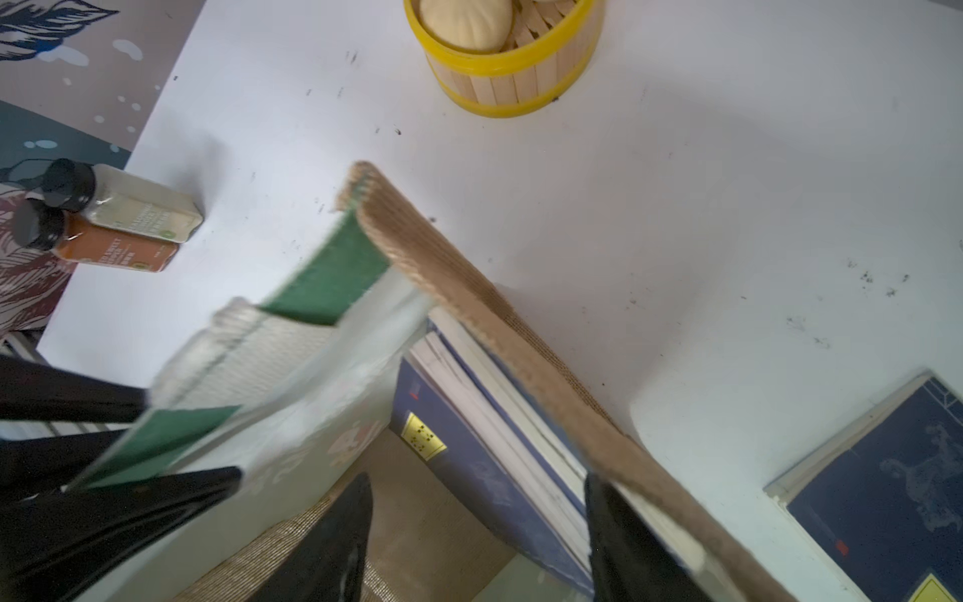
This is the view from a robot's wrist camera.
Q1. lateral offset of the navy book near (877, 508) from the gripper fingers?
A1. 26.1 cm to the right

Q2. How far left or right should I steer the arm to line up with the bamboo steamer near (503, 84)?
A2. 1.7 cm to the right

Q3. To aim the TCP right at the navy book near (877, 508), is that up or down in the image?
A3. down

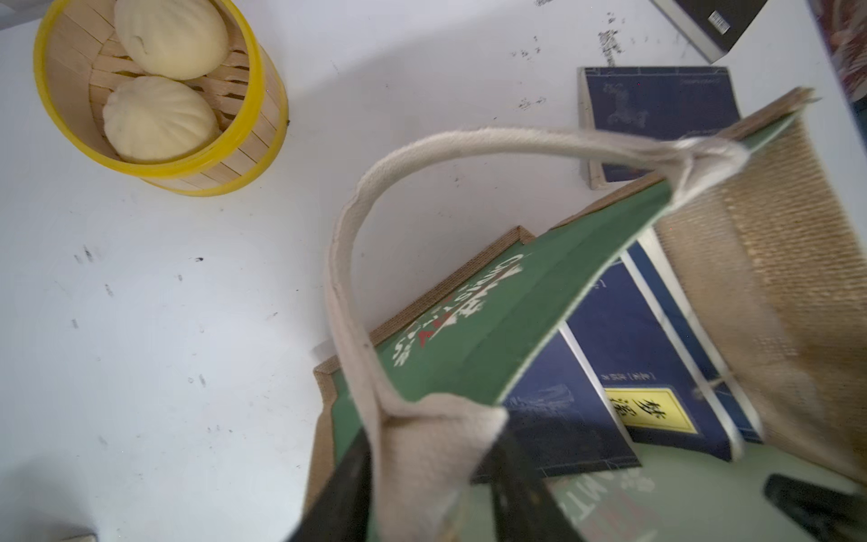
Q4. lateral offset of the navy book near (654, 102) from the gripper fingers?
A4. 25.7 cm to the right

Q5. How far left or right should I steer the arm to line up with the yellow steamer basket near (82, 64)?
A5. 30.0 cm to the left

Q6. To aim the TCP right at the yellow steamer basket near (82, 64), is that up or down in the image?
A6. up

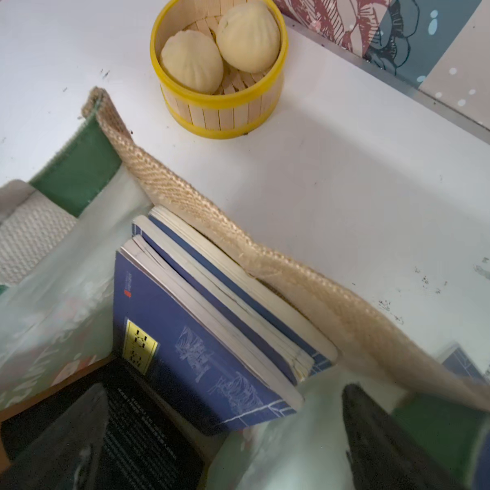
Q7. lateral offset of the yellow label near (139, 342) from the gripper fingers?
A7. 7.6 cm to the left

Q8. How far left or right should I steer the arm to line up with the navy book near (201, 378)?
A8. 1.9 cm to the left

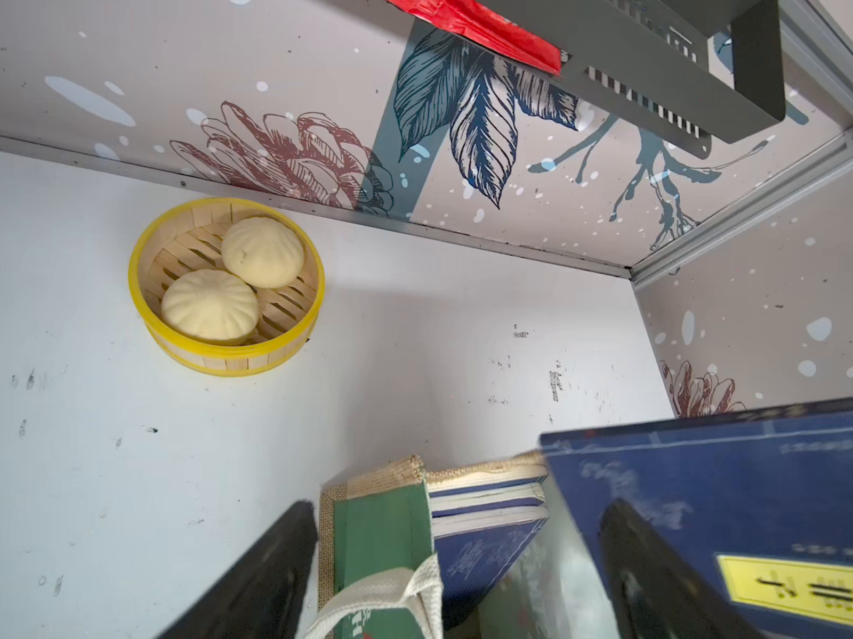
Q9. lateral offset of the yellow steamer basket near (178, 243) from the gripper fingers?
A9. 28.3 cm to the left

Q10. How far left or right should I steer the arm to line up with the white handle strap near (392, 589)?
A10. 3.2 cm to the left

